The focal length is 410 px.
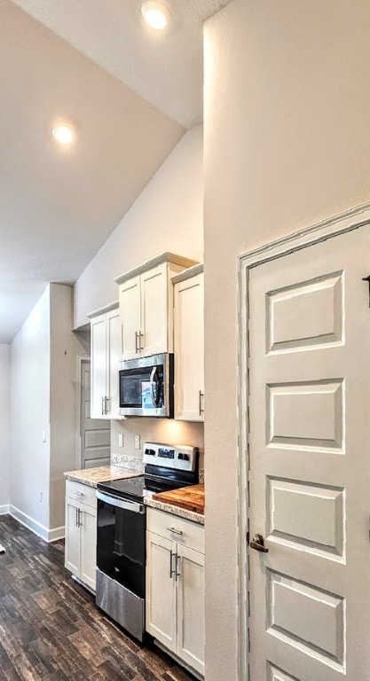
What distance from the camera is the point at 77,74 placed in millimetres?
2742

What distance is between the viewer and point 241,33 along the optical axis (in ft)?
6.39

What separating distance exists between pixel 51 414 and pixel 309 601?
147 inches

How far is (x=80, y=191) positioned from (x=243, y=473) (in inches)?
114

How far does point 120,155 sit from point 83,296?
1781mm

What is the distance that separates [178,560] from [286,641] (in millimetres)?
860

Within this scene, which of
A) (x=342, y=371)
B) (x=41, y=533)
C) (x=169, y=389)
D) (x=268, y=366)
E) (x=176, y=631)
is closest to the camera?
(x=342, y=371)

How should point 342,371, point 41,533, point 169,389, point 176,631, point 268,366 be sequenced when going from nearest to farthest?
point 342,371
point 268,366
point 176,631
point 169,389
point 41,533

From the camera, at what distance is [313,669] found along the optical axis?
4.91ft

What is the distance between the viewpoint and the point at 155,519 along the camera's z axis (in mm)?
2520

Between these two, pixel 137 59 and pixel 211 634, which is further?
pixel 137 59

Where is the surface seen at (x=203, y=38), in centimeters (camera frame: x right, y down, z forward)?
(10, -161, 219)

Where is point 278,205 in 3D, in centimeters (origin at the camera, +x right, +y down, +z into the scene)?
(39, -57, 173)

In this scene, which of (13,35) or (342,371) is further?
(13,35)

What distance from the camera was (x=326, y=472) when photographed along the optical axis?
147cm

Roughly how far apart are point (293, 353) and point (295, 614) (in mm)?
991

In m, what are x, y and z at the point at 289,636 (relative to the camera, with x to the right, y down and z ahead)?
(0.40, 1.14, 1.58)

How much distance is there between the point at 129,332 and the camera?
3336mm

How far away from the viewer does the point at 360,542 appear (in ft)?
4.47

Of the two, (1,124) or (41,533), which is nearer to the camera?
(1,124)

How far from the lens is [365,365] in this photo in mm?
1378

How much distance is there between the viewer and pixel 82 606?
3133 millimetres

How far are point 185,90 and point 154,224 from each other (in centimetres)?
111
